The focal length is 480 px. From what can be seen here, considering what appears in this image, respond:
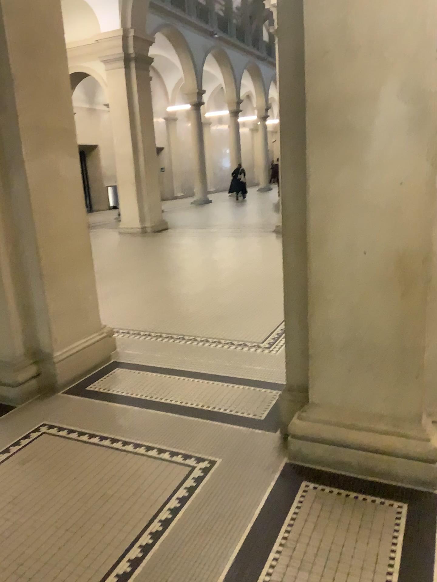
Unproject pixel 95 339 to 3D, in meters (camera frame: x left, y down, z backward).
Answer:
(0.99, 0.44, -3.92)

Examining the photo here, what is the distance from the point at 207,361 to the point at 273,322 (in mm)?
1066

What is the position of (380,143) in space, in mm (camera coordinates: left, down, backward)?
(-693, -603, -2062)

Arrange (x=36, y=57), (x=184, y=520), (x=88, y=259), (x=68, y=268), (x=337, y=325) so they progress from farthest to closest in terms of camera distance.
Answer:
1. (x=88, y=259)
2. (x=68, y=268)
3. (x=36, y=57)
4. (x=337, y=325)
5. (x=184, y=520)

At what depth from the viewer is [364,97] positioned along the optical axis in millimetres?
2045

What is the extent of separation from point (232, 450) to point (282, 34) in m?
2.17

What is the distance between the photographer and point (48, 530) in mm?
2129

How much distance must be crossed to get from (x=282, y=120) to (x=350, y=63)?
468mm

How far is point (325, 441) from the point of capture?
7.99 ft

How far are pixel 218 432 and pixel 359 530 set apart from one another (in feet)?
3.36

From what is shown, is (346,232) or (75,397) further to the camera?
(75,397)

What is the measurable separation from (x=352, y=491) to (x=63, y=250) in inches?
97.9

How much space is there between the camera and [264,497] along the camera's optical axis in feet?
7.38

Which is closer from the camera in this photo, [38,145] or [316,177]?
[316,177]

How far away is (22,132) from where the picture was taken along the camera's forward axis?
3.23 m

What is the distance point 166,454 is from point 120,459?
246mm

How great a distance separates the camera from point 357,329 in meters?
2.30

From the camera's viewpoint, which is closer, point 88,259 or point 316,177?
point 316,177

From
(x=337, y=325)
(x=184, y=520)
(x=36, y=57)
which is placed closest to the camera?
(x=184, y=520)

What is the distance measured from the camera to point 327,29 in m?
2.09

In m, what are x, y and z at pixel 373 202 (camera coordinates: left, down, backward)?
(-0.69, -0.36, -2.13)

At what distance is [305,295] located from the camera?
247 centimetres

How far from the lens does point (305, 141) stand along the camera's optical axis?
7.57 feet
